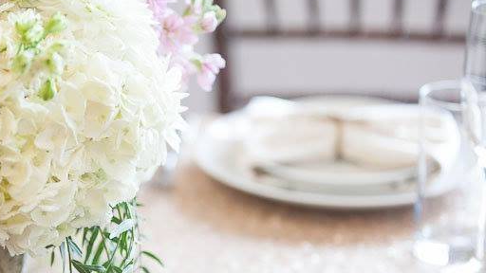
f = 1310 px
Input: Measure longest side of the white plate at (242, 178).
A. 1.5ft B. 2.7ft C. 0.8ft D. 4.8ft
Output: C
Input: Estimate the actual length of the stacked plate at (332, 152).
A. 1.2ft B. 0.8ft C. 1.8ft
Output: B
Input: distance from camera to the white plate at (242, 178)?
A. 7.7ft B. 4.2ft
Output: B
